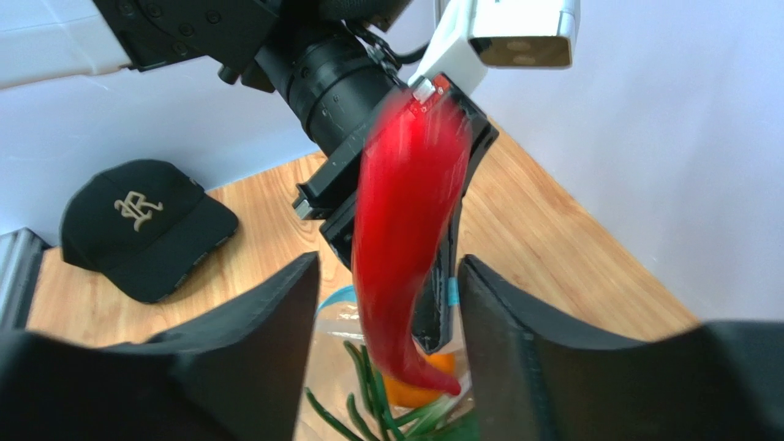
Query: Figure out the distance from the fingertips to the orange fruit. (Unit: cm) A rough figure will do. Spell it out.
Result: Twenty-three centimetres.
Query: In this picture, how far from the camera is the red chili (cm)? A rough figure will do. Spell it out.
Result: Ten centimetres.
